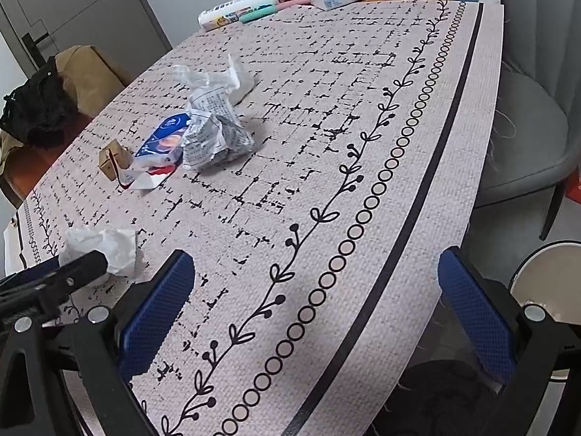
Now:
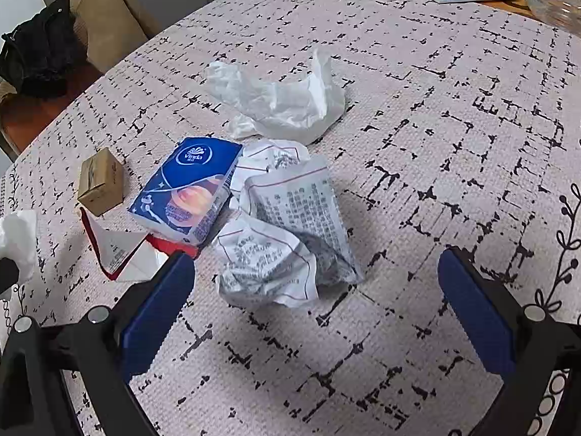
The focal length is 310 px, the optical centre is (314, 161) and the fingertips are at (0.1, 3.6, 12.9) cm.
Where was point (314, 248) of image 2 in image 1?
[221, 121]
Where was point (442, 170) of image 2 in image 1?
[305, 95]
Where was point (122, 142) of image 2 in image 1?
[124, 142]
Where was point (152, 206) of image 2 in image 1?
[148, 148]
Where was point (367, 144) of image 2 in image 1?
[265, 96]
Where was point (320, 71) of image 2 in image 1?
[233, 63]
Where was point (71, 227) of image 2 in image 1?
[93, 194]
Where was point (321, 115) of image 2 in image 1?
[237, 86]
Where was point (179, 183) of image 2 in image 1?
[162, 136]
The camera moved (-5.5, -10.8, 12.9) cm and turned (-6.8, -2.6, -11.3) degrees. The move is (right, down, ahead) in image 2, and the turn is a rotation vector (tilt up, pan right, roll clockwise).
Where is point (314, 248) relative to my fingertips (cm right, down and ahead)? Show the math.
In image 1: (221, 121)
Lens distortion: small
Without the rotation = (221, 121) rotated by (6.8, 2.6, 11.3) degrees = (247, 67)
Disparity in y = 67 - 248 = -181 px
Pixels from centre = 67 - 161 = -94 px
Depth = (focal length × move down - pixels from centre × move ahead) / disparity = (310 × (-10.8) - (-94) × 12.9) / (-181) = (-3348 - (-1212.6)) / (-181) = -2135.4 / (-181) = 11.8 cm
Right of the camera = (x - centre x) × depth / focal length = (314 - 314) × 11.8 / 310 = 0.0 cm
Down from the camera = (y - centre y) × depth / focal length = (248 - 161) × 11.8 / 310 = 3.3 cm
From the fingertips = (right, down, depth) - fingertips = (0.0, 3.3, 11.8) - (0.1, 3.6, 12.9) = (-0.1, -0.3, -1.1) cm
Between the fingers? yes
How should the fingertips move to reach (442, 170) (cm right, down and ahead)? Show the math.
In image 1: (305, 95)
Lens distortion: small
Without the rotation = (305, 95) rotated by (6.8, 2.6, 11.3) degrees = (336, 56)
Disparity in y = 56 - 170 = -114 px
Pixels from centre = 56 - 161 = -105 px
Depth = (focal length × move down - pixels from centre × move ahead) / disparity = (310 × (-10.8) - (-105) × 12.9) / (-114) = (-3348 - (-1354.5)) / (-114) = -1993.5 / (-114) = 17.5 cm
Right of the camera ≈ 7.7 cm
Down from the camera ≈ 0.5 cm
From the fingertips = (right, down, depth) - fingertips = (7.7, 0.5, 17.5) - (0.1, 3.6, 12.9) = (7.6, -3.1, 4.6) cm
Between the fingers? no
